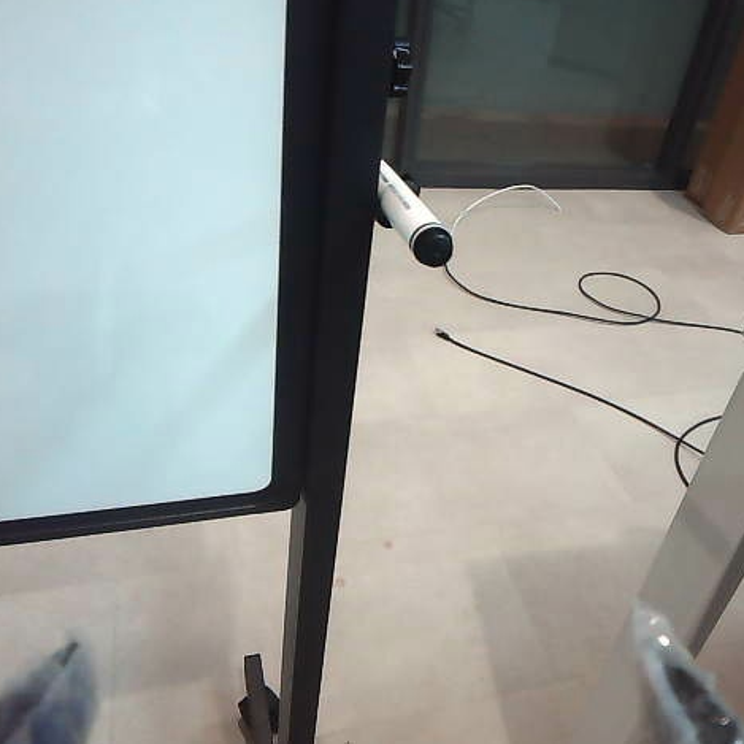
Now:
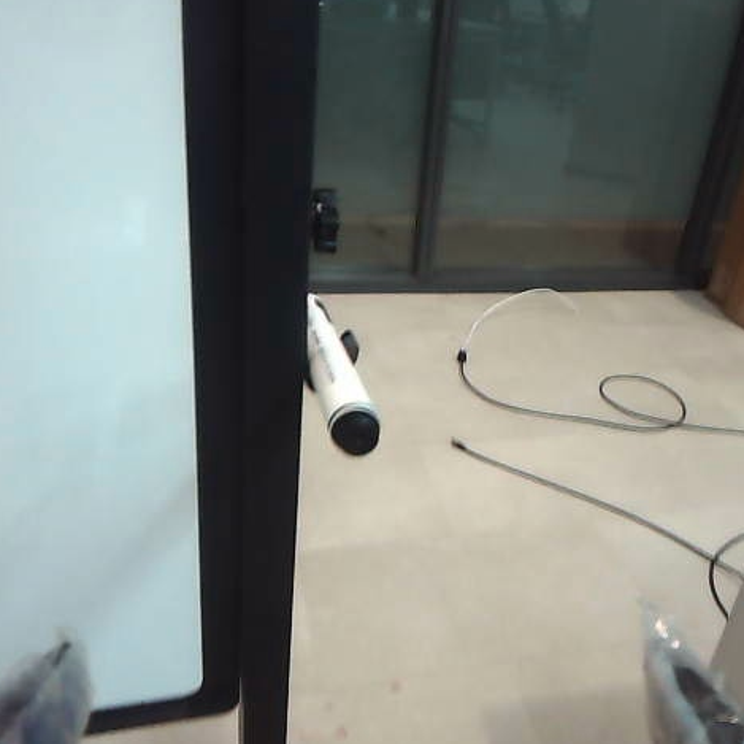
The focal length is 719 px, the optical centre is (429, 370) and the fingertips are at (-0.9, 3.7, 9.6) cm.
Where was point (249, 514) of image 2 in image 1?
[321, 331]
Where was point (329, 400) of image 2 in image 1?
[407, 222]
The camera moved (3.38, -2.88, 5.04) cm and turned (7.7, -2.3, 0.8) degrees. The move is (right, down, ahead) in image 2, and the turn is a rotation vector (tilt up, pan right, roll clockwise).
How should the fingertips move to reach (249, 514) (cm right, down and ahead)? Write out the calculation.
In image 1: (321, 331)
Lens distortion: small
Without the rotation = (321, 331) rotated by (-7.7, 2.3, -0.8) degrees = (350, 429)
Parallax in x = 350 - 249 = 101 px
Pixels from centre = 350 - 429 = -79 px
Depth = (focal length × move right - pixels from centre × move ahead) / parallax = (719 × 3.38 - (-79) × 5.04) / 101 = (2430.22 - (-398.16)) / 101 = 2828.38 / 101 = 28.0 cm
Right of the camera = (x - centre x) × depth / focal length = (249 - 429) × 28.0 / 719 = -7.0 cm
Down from the camera = (y - centre y) × depth / focal length = (514 - 370) × 28.0 / 719 = 5.6 cm
Offset = (right, down, depth) - fingertips = (-7.0, 5.6, 28.0) - (-0.9, 3.7, 9.6) = (-6.1, 1.9, 18.4) cm
Between the fingers? no
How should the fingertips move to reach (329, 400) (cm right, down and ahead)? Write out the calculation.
In image 1: (407, 222)
Lens distortion: small
Without the rotation = (407, 222) rotated by (-7.7, 2.3, -0.8) degrees = (435, 321)
Parallax in x = 435 - 329 = 106 px
Pixels from centre = 435 - 429 = 6 px
Depth = (focal length × move right - pixels from centre × move ahead) / parallax = (719 × 3.38 - 6 × 5.04) / 106 = (2430.22 - 30.24) / 106 = 2399.98 / 106 = 22.6 cm
Right of the camera = (x - centre x) × depth / focal length = (329 - 429) × 22.6 / 719 = -3.1 cm
Down from the camera = (y - centre y) × depth / focal length = (400 - 370) × 22.6 / 719 = 0.9 cm
Offset = (right, down, depth) - fingertips = (-3.1, 0.9, 22.6) - (-0.9, 3.7, 9.6) = (-2.2, -2.8, 13.0) cm
Between the fingers? no
